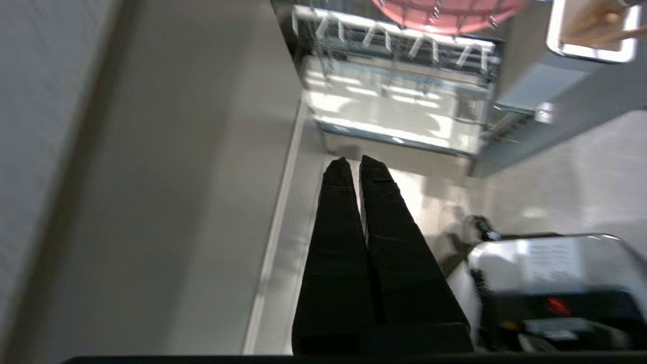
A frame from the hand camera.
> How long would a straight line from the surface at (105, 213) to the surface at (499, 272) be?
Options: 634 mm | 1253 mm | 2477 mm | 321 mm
634 mm
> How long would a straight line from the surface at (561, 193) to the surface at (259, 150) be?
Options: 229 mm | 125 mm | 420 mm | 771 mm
771 mm
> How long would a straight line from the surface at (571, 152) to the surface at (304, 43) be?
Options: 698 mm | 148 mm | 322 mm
698 mm
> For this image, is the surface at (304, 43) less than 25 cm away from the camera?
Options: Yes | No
No
